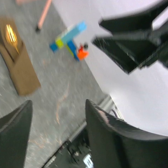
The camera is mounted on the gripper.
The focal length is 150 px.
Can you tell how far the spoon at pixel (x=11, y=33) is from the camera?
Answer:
43.1 centimeters
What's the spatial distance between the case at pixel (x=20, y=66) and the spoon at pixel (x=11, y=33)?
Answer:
10.8 centimeters
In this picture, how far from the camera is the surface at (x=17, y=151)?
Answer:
8.9 centimeters
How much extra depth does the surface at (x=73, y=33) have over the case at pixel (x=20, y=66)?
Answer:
17.0 centimeters
